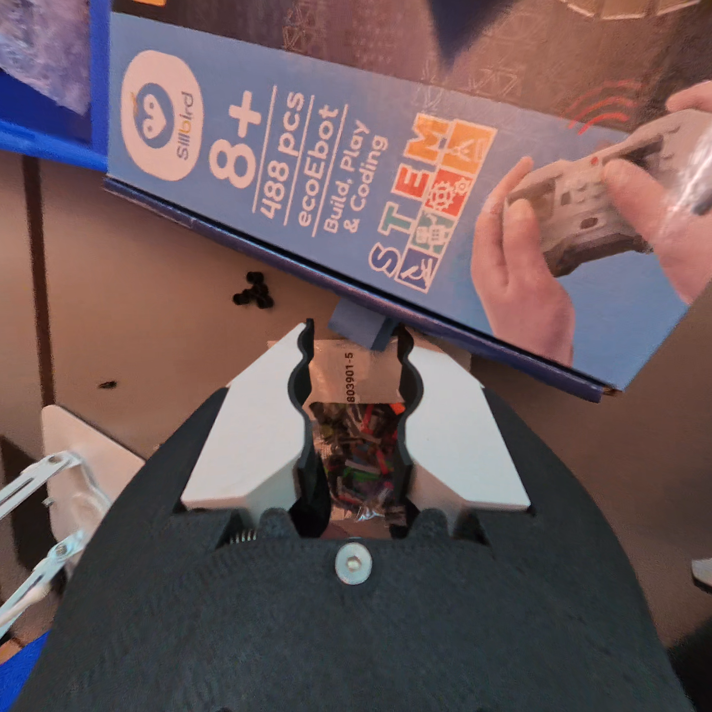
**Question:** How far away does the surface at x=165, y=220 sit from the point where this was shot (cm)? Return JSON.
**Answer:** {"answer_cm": 20}

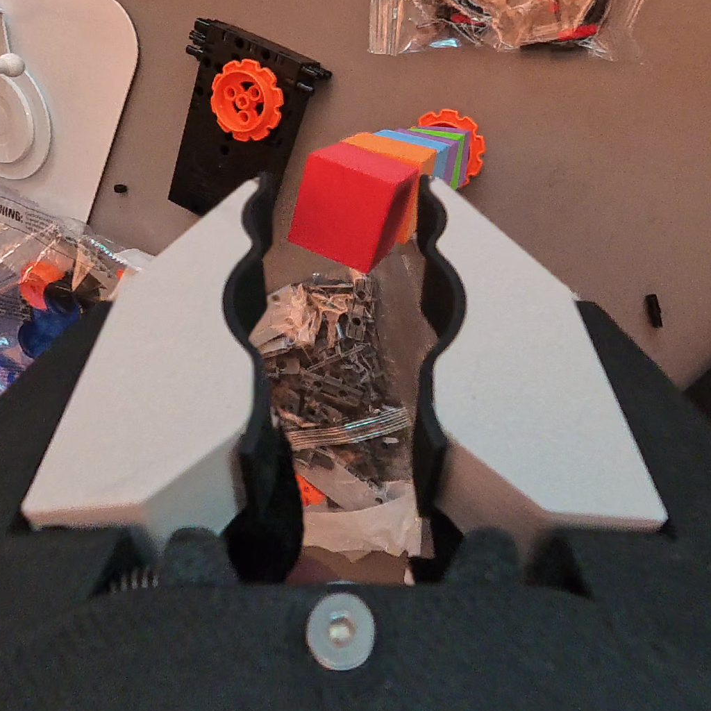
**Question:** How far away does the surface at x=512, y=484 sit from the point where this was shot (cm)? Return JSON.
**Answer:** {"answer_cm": 7}

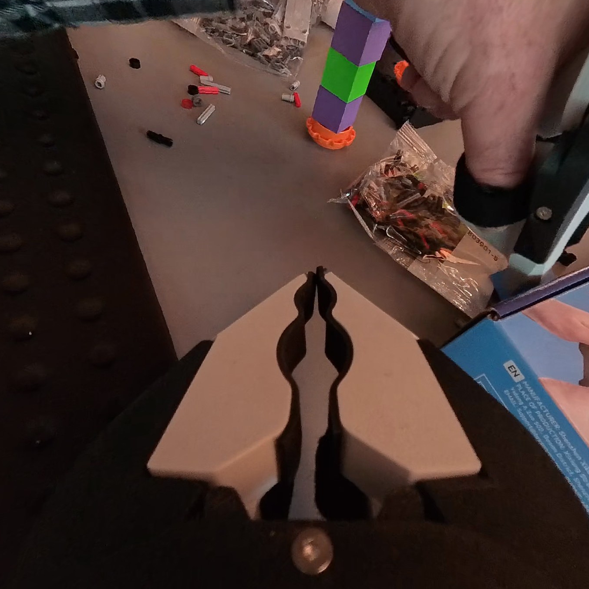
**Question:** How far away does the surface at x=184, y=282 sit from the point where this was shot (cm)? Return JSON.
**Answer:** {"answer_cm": 19}

